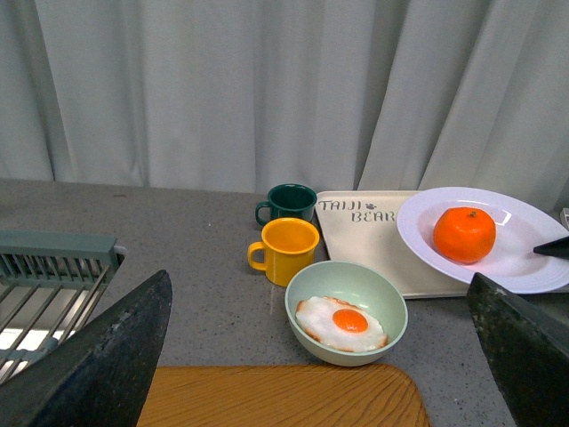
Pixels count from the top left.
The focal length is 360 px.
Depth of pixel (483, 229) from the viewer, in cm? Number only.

48.2

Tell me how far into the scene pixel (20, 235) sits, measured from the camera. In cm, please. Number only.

54.5

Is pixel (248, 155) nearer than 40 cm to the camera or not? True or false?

False

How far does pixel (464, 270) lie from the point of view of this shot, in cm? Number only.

44.7

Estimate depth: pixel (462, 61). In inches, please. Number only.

22.5

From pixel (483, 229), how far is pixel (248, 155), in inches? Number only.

15.7

